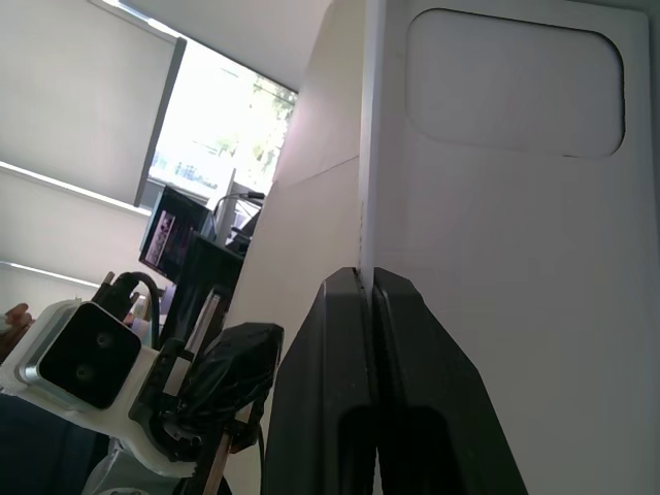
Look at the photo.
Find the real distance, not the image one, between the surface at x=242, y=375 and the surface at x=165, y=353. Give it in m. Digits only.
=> 0.047
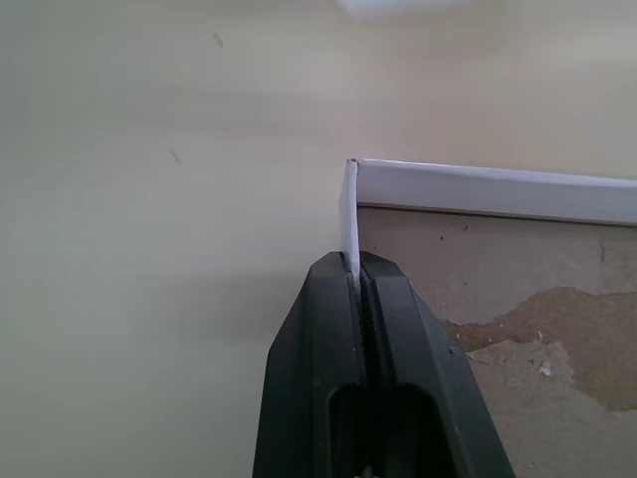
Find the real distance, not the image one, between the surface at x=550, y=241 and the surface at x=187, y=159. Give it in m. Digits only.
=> 0.118
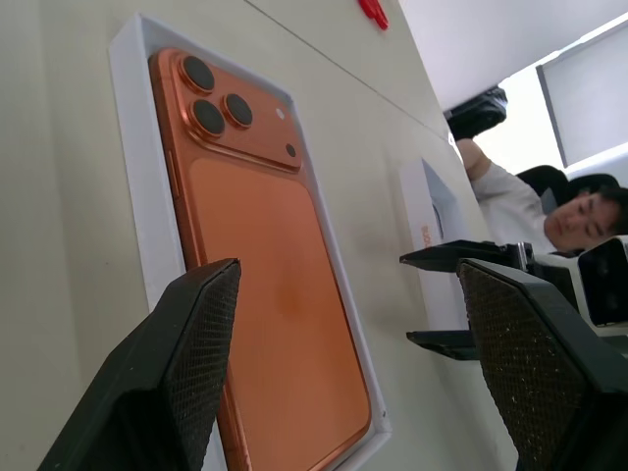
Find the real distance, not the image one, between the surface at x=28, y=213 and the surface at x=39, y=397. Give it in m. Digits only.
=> 0.050
